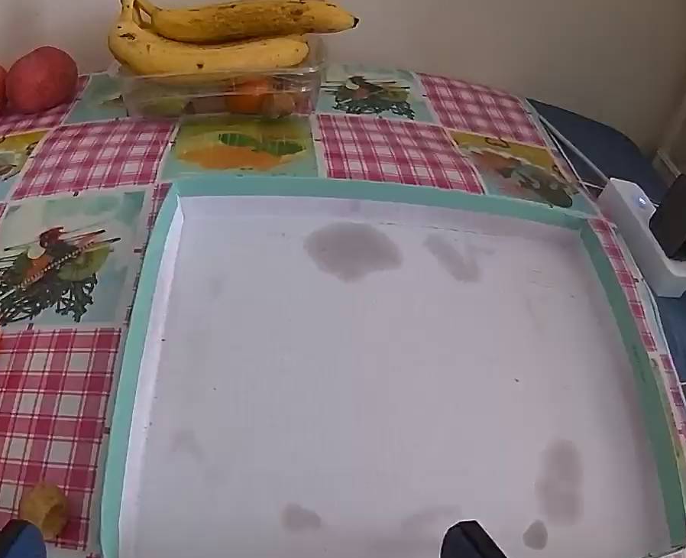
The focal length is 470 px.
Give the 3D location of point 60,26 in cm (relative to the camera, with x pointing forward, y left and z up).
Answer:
(42.4, 29.7, 32.3)

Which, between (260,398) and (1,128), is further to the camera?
(1,128)

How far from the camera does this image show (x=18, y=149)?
354 mm

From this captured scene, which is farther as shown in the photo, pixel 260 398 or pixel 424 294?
pixel 424 294

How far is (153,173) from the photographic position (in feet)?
1.077

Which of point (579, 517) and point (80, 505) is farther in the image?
point (579, 517)

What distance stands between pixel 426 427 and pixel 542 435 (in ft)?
0.231

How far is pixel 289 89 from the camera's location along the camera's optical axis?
1.224 ft

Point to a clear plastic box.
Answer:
(224,91)

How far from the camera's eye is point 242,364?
9.19 inches

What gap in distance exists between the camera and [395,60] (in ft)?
1.694

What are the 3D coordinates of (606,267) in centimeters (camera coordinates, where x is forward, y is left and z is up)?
(29.7, -18.7, 1.9)

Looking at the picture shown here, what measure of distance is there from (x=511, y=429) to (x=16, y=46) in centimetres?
63.1

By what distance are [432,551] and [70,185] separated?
0.347m

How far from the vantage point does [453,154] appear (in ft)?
1.312

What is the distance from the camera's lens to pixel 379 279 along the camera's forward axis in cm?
28.5

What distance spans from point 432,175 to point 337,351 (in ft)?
0.605

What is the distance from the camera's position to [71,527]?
0.166 meters
